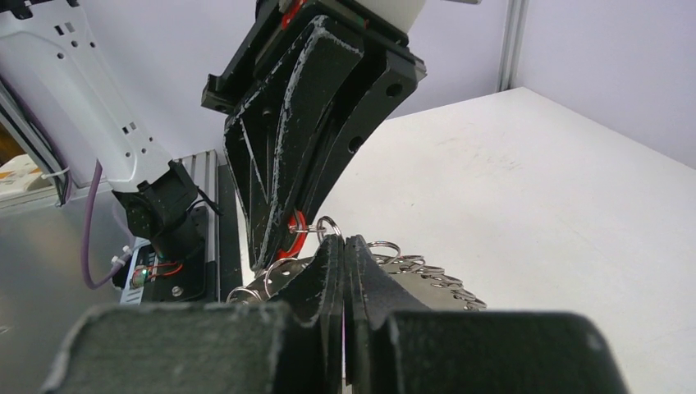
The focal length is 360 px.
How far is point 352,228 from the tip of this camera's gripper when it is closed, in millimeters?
384

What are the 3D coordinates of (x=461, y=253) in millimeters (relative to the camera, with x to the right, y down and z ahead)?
(150, 71, 471)

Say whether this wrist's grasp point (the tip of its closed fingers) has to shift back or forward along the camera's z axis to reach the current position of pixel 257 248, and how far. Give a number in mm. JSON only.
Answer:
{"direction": "forward", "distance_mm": 35}

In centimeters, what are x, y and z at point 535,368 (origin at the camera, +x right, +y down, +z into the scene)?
(1.6, 1.4, 2.9)

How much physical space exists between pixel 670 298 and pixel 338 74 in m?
0.462

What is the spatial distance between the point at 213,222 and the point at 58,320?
0.234 m

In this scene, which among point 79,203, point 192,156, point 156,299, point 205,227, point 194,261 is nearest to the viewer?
point 156,299

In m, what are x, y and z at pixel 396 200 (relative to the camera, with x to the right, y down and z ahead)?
(0.076, 0.001, 0.571)

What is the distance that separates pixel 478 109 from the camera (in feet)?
2.587

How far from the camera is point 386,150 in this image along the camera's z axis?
0.696m

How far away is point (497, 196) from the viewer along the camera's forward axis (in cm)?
55.1

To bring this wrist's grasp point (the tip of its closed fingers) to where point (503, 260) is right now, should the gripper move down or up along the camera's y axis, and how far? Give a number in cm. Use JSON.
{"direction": "down", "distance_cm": 6.0}

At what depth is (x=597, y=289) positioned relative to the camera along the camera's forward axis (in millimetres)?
406

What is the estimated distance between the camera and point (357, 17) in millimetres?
138

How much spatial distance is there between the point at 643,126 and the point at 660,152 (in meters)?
0.052

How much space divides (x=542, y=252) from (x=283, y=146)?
1.375 feet

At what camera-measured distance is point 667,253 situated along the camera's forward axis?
0.434 meters

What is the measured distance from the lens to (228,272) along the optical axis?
50.0 cm

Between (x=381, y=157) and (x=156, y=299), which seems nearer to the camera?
(x=156, y=299)

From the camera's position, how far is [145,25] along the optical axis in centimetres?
61.5

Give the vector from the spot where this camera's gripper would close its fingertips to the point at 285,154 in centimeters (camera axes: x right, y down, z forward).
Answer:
(-2.8, -3.9, 1.3)

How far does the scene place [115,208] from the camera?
2.126 feet

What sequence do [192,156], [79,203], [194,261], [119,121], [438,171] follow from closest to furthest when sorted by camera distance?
[119,121] → [194,261] → [438,171] → [79,203] → [192,156]

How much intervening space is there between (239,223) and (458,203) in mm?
352

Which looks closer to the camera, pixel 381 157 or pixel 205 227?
pixel 205 227

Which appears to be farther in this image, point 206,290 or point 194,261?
point 194,261

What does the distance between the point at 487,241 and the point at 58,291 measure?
2.001 feet
